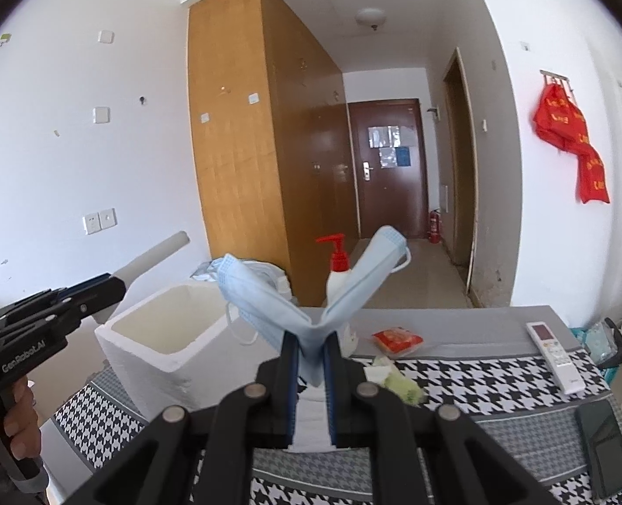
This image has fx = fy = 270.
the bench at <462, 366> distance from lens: 13.4 inches
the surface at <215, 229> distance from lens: 65.9 inches
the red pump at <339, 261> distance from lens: 15.3 inches
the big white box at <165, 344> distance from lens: 13.3 inches
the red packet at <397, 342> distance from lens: 15.7 inches
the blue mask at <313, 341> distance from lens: 4.2 inches
